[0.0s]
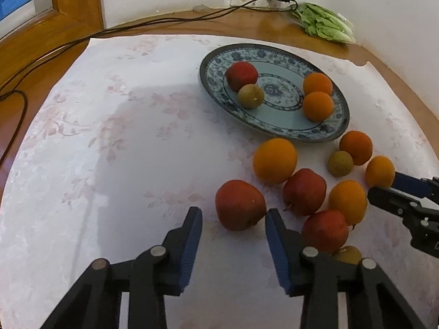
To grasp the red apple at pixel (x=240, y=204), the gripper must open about 1.2 inches.
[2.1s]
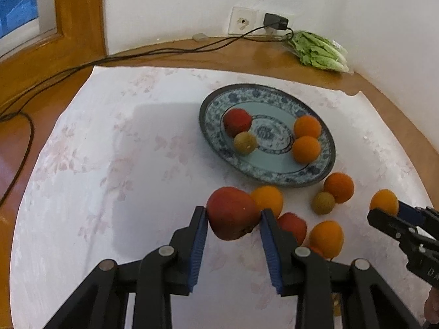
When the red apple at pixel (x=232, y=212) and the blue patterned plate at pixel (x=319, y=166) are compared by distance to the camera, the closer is the red apple.
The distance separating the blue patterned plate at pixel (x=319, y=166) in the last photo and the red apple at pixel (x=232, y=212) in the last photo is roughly 6.0 inches.
